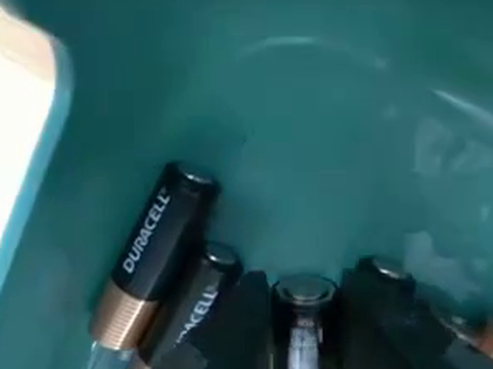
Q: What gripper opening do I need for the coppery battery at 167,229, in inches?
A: Close to 0.5 in.
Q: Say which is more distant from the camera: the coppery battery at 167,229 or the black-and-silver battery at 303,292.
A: The coppery battery is the more distant one.
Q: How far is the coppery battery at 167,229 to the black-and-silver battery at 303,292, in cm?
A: It's about 4.0 cm.
